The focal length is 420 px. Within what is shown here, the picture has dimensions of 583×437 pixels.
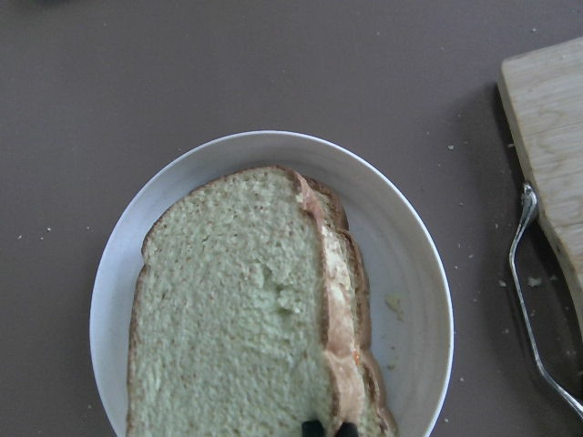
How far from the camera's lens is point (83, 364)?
10.96 inches

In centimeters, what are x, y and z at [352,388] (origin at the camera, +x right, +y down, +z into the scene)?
(2.4, 6.8, 16.7)

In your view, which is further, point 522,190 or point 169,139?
point 169,139

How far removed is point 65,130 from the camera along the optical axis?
31.4 cm

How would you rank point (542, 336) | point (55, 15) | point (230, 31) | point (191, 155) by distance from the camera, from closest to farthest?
point (542, 336), point (191, 155), point (230, 31), point (55, 15)

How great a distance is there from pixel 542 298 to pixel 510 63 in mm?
114

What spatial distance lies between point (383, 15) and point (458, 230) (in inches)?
5.24

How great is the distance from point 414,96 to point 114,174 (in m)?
0.204

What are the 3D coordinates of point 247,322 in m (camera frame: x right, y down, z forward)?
(-0.020, 0.047, 0.188)

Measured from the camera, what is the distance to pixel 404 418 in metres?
0.202

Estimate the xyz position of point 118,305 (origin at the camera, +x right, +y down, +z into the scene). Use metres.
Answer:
(-0.106, 0.054, 0.258)

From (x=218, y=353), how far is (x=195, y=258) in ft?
0.155

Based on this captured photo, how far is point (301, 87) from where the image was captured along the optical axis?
10.10 inches

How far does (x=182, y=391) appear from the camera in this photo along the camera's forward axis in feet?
0.639

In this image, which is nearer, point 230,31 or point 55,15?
point 230,31

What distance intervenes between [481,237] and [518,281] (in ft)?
0.089

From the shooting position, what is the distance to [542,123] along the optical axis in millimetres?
195

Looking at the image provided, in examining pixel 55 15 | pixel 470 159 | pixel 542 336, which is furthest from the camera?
pixel 55 15

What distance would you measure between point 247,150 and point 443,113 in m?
0.109

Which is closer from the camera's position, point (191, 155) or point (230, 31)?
point (191, 155)

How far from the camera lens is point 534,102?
198 mm

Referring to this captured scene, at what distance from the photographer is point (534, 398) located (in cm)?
19.5

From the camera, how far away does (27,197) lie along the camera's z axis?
316 millimetres
